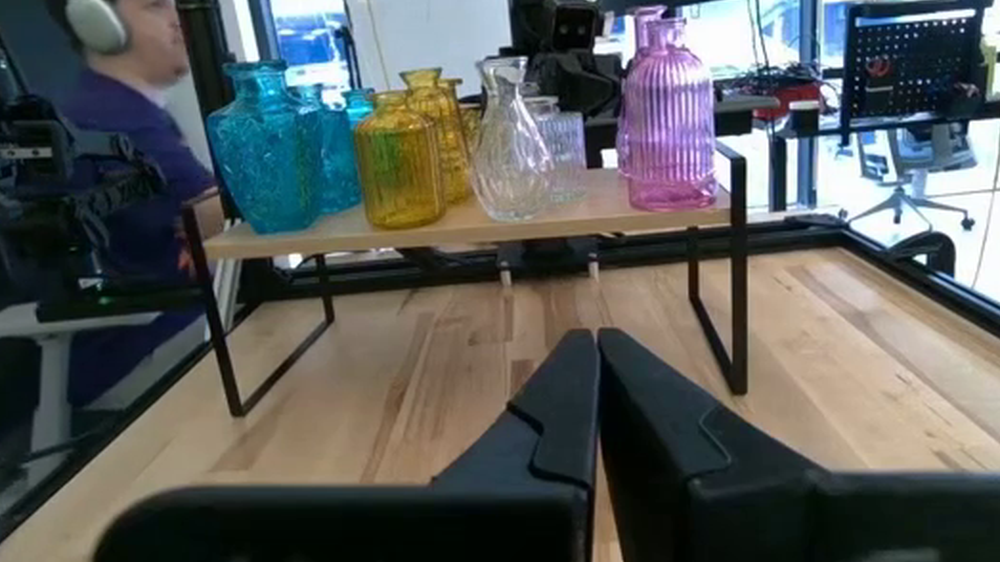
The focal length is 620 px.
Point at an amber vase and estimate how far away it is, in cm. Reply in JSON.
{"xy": [396, 132], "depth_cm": 44.6}
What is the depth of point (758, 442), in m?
0.065
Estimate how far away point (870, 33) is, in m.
2.073
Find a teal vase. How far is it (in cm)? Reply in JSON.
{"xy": [264, 130], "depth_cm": 45.0}
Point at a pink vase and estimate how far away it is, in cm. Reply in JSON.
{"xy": [668, 86], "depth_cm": 42.4}
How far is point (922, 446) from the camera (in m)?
0.391
